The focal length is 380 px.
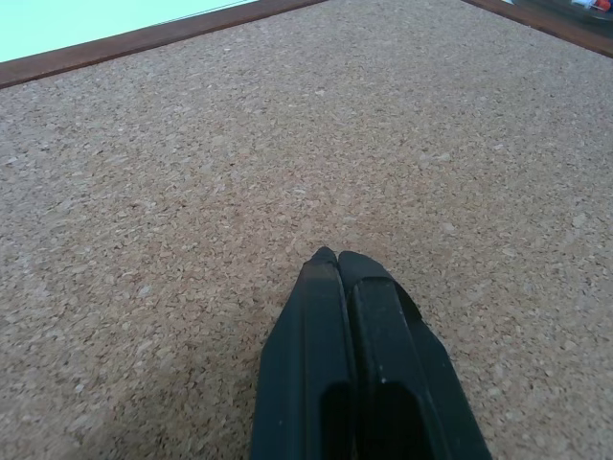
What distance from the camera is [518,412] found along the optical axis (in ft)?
0.281

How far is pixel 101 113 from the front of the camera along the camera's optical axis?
14.5cm

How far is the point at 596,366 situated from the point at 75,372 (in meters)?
0.126

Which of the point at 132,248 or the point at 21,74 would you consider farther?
the point at 21,74

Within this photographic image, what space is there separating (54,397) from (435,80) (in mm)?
188

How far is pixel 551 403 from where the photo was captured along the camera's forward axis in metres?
0.087

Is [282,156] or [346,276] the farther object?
[282,156]

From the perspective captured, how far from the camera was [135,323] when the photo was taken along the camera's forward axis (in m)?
0.093

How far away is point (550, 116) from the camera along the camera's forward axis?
0.547 feet

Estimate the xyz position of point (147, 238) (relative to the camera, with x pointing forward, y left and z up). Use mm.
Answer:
(109, 46, -2)

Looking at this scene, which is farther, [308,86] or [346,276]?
[308,86]

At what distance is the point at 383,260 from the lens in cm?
11.0

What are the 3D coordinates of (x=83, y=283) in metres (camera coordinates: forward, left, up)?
(0.099, 0.058, -0.014)

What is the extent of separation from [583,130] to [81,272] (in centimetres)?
19.8

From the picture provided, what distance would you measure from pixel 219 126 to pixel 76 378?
97mm

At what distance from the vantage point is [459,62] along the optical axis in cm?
19.3

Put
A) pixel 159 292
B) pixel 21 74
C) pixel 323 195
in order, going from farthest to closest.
pixel 21 74, pixel 323 195, pixel 159 292

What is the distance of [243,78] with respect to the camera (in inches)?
6.63

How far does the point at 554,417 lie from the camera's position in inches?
3.36

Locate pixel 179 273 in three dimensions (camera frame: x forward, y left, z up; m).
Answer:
(0.103, 0.034, -0.011)

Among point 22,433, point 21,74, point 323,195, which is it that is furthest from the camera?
point 21,74

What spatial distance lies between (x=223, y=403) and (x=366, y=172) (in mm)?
87

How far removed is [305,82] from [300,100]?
14 mm
